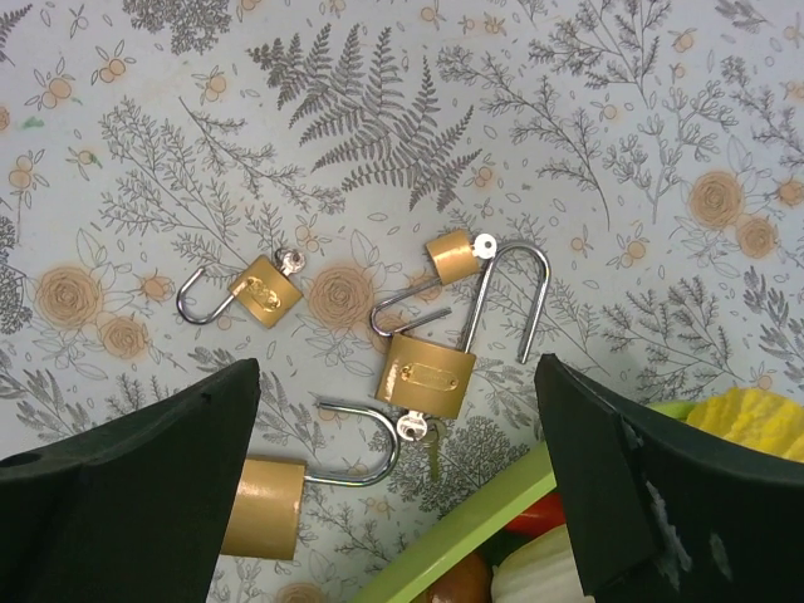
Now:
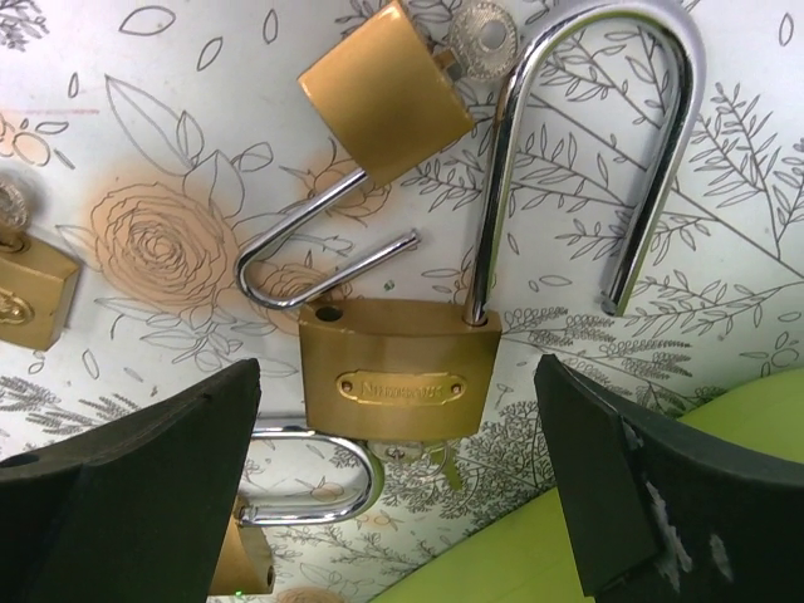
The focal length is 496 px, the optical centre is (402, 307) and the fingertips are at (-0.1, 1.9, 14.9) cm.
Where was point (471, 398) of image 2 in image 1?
[458, 392]
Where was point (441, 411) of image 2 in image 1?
[444, 395]
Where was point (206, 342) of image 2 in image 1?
[336, 348]
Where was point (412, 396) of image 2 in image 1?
[434, 382]
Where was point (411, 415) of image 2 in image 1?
[431, 394]
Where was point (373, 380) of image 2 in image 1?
[419, 369]
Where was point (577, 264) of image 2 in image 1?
[508, 339]
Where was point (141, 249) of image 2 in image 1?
[331, 294]
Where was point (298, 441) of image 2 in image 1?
[356, 422]
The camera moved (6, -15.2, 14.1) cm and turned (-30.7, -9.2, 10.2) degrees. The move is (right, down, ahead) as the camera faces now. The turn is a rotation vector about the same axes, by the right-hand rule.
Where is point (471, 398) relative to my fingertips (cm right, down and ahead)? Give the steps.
Match in image 1: (458, 392)
Lens distortion: small
Without the rotation = (458, 392) rotated by (30.7, 9.2, -10.2) degrees = (539, 95)
Disparity in y = 95 - 398 = -303 px
Pixels from centre = 95 - 307 = -212 px
Depth = (focal length × move down - pixels from centre × move ahead) / disparity = (496 × (-15.2) - (-212) × 14.1) / (-303) = (-7539.2 - (-2989.2)) / (-303) = -4550 / (-303) = 15.0 cm
Right of the camera = (x - centre x) × depth / focal length = (471 - 402) × 15.0 / 496 = 2.1 cm
Down from the camera = (y - centre y) × depth / focal length = (398 - 307) × 15.0 / 496 = 2.8 cm
Offset = (right, down, depth) - fingertips = (2.1, 2.8, 15.0) - (-0.1, 1.9, 14.9) = (2.2, 0.9, 0.1) cm
Between the fingers? maybe
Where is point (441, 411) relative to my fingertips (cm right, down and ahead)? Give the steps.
Match in image 1: (444, 395)
Lens distortion: small
Without the rotation = (444, 395) rotated by (30.7, 9.2, -10.2) degrees = (523, 102)
Disparity in y = 102 - 411 = -309 px
Pixels from centre = 102 - 307 = -205 px
Depth = (focal length × move down - pixels from centre × move ahead) / disparity = (496 × (-15.2) - (-205) × 14.1) / (-309) = (-7539.2 - (-2890.5)) / (-309) = -4648.7 / (-309) = 15.0 cm
Right of the camera = (x - centre x) × depth / focal length = (441 - 402) × 15.0 / 496 = 1.2 cm
Down from the camera = (y - centre y) × depth / focal length = (411 - 307) × 15.0 / 496 = 3.1 cm
Offset = (right, down, depth) - fingertips = (1.2, 3.1, 15.0) - (-0.1, 1.9, 14.9) = (1.3, 1.2, 0.1) cm
Between the fingers? yes
